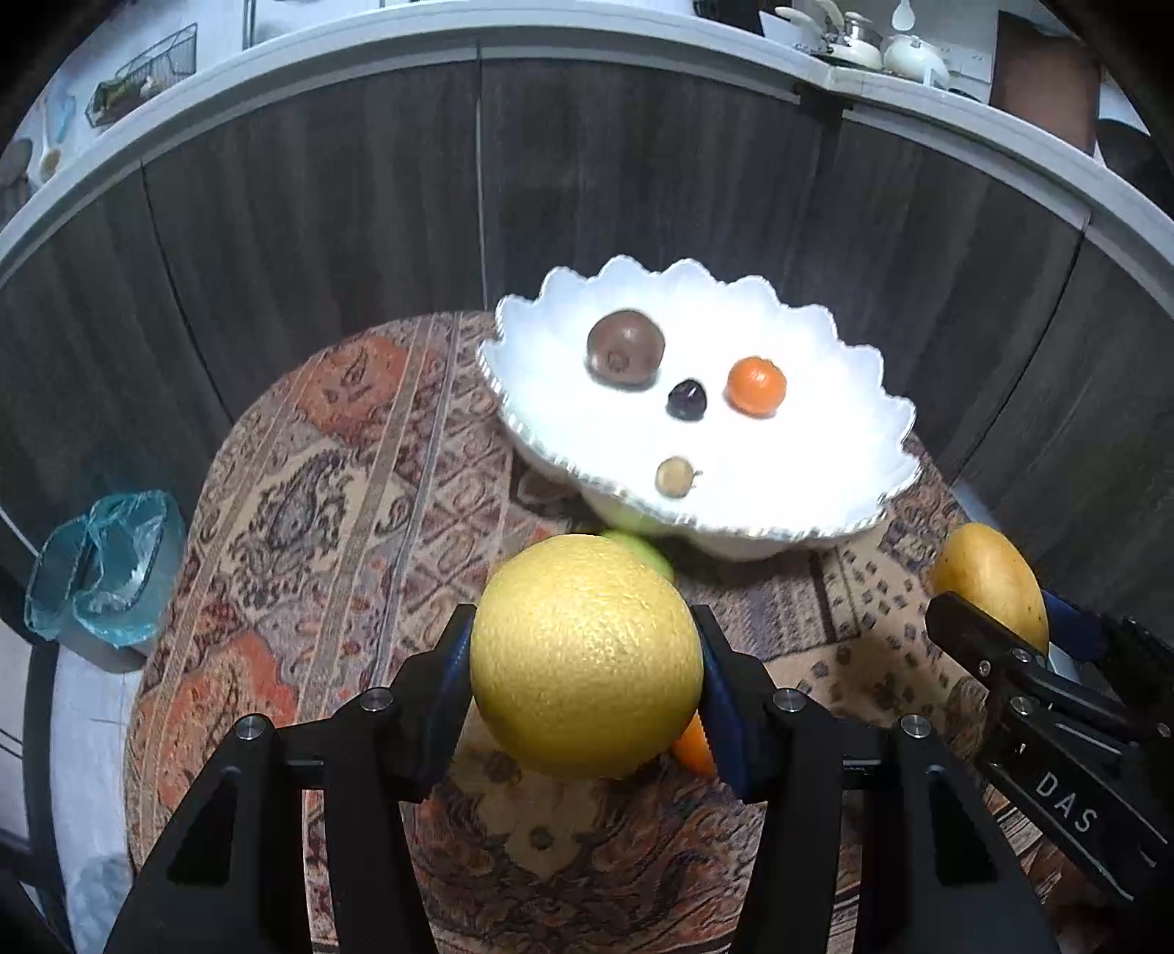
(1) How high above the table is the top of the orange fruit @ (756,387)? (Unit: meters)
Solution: 0.044 m
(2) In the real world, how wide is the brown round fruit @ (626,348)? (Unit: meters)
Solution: 0.054 m
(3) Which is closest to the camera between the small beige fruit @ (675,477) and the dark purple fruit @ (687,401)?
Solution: the small beige fruit
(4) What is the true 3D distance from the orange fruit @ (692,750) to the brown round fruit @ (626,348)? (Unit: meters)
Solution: 0.244 m
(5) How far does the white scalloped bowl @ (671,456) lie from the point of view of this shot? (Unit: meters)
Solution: 0.254 m
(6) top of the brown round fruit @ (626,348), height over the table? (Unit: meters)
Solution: 0.055 m
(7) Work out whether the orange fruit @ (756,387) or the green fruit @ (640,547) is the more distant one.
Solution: the orange fruit
